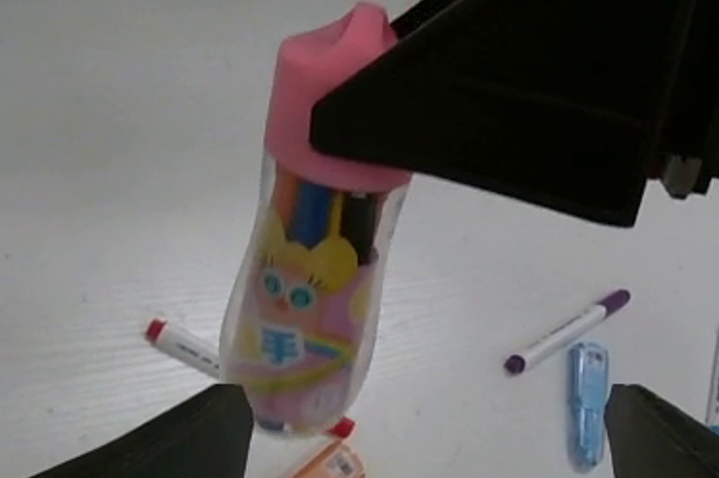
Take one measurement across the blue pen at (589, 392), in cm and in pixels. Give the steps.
Actual size ≈ 8.5 cm
Edge pixels: (589, 344), (589, 469)
Apparent size = 469 - 344 = 125 px
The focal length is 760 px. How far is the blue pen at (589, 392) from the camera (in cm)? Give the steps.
Distance from the camera = focal length · actual size / apparent size = 760 · 8.5 / 125 = 51.7 cm
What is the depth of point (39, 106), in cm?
41.7
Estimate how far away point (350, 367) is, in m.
0.239
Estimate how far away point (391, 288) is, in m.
0.477
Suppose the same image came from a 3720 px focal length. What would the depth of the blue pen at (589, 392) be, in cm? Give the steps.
Distance from the camera = focal length · actual size / apparent size = 3720 · 8.5 / 125 = 253.0 cm
